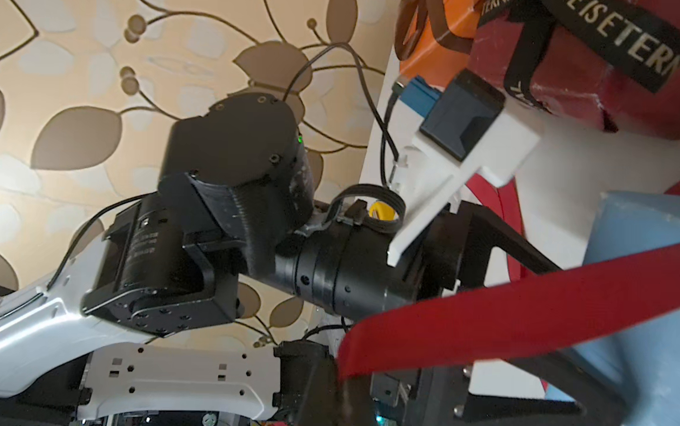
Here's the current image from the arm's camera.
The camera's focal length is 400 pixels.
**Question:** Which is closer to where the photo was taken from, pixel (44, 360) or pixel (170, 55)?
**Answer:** Pixel (44, 360)

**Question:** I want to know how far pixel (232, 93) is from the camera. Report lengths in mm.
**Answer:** 700 mm

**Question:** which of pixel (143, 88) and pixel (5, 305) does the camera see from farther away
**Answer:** Pixel (143, 88)

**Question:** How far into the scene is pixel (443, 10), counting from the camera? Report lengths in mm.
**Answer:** 350 mm

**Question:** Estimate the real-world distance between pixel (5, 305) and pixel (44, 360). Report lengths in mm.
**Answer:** 52 mm

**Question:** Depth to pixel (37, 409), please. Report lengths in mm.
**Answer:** 366 mm

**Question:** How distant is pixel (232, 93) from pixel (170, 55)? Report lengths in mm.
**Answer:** 118 mm

